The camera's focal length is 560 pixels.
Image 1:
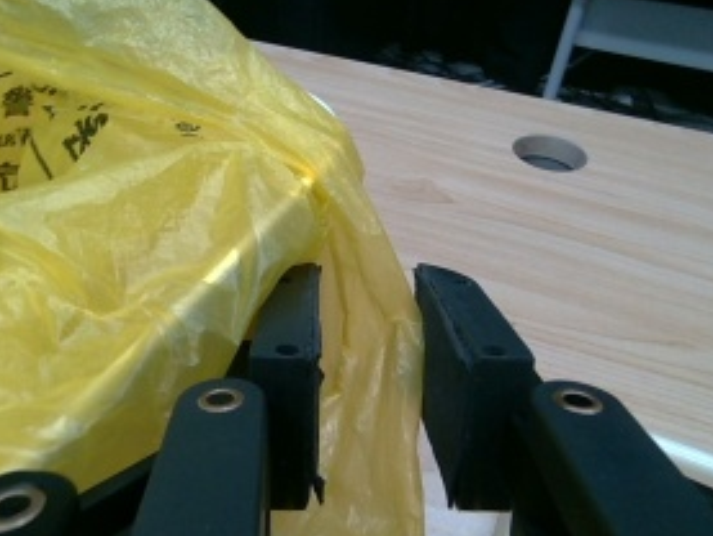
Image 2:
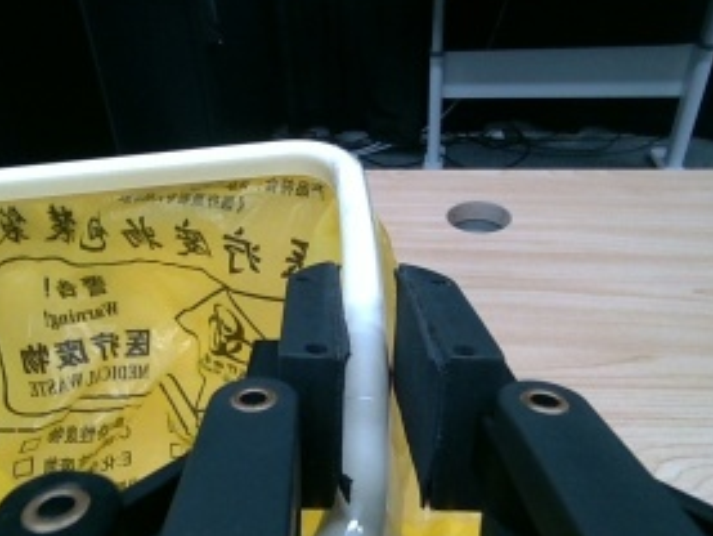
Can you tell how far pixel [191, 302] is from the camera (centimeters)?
21.0
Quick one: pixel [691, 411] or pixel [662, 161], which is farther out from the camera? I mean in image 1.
pixel [662, 161]
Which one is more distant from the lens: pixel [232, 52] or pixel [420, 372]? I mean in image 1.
pixel [232, 52]
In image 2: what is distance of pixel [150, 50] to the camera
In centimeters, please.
137.3
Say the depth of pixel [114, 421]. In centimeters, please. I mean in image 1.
8.1
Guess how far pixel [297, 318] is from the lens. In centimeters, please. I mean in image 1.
8.2
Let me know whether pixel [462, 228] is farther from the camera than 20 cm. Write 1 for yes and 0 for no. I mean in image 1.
1
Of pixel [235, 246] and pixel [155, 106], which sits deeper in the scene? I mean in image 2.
pixel [155, 106]
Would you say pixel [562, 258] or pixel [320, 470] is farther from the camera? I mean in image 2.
pixel [562, 258]
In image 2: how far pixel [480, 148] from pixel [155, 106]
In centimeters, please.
115.4
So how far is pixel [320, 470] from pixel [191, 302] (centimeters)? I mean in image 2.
14.8
